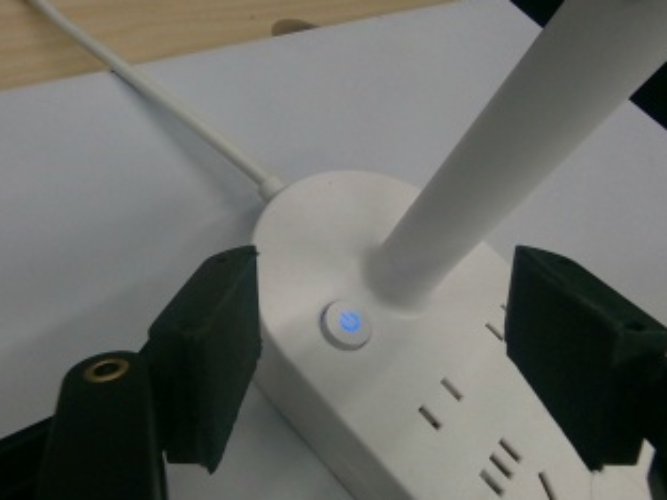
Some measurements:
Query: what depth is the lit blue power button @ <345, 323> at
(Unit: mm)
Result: 140 millimetres
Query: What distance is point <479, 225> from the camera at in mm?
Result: 120 millimetres
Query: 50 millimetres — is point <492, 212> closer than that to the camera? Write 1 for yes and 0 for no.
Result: 0
